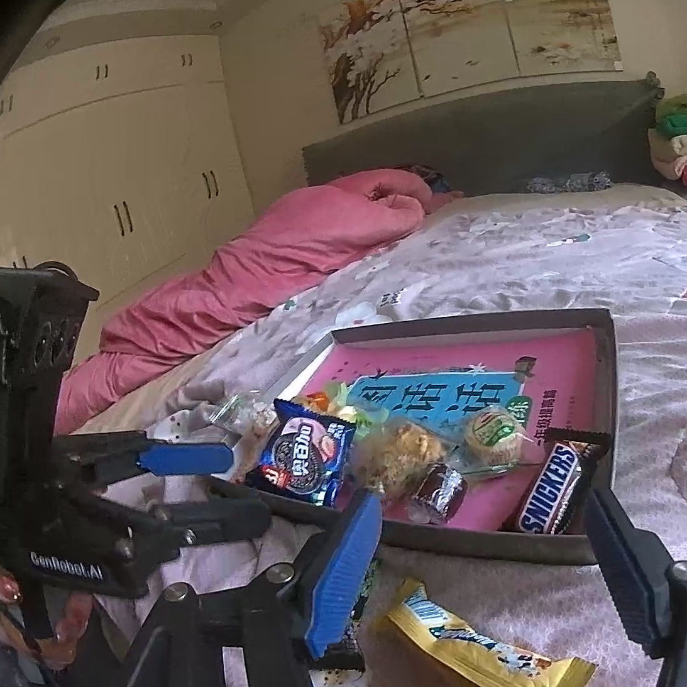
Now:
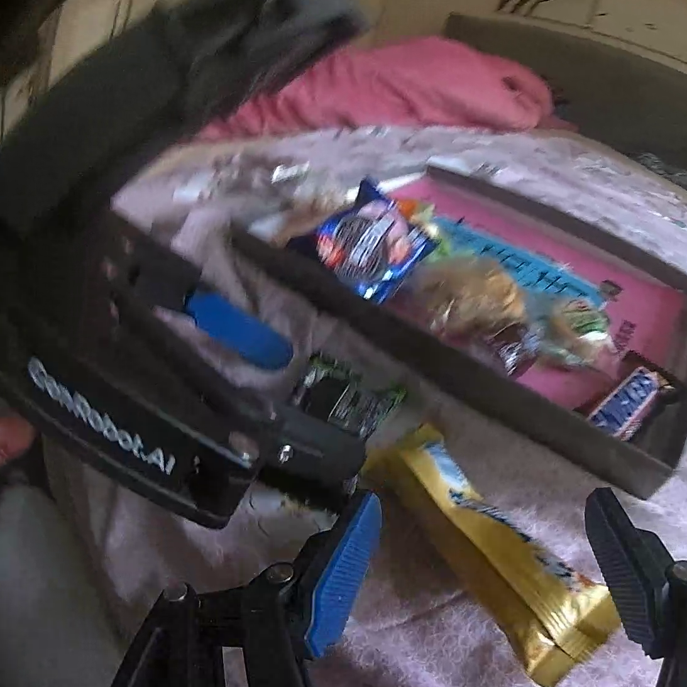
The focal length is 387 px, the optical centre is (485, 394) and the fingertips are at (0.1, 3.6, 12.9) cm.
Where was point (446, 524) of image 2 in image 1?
[431, 659]
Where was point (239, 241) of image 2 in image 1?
[214, 486]
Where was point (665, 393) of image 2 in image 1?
[589, 453]
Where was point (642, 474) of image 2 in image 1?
[574, 552]
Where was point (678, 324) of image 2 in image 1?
[598, 361]
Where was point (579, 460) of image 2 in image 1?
[525, 559]
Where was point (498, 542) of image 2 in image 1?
[469, 658]
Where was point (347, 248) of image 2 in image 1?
[288, 466]
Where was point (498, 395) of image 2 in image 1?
[442, 540]
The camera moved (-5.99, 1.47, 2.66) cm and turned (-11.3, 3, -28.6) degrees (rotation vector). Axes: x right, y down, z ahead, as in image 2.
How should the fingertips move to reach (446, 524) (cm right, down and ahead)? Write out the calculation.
In image 1: (431, 659)
Lens distortion: too large to triangulate
Estimated depth ≈ 12.1 cm
Right of the camera ≈ -1.3 cm
Down from the camera ≈ 4.2 cm
From the fingertips = (right, down, depth) - fingertips = (-1.3, 4.2, 12.1) - (0.1, 3.6, 12.9) = (-1.4, 0.6, -0.8) cm
Would closing now pinch that exact spot? yes
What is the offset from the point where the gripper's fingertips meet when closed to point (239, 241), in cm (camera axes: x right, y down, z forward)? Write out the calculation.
In image 1: (214, 486)
Lens distortion: too large to triangulate
Estimated depth ≈ 20.7 cm
Right of the camera ≈ -16.6 cm
Down from the camera ≈ -10.3 cm
From the fingertips = (right, down, depth) - fingertips = (-16.6, -10.3, 20.7) - (0.1, 3.6, 12.9) = (-16.7, -13.9, 7.8) cm
Would closing now pinch that exact spot? no
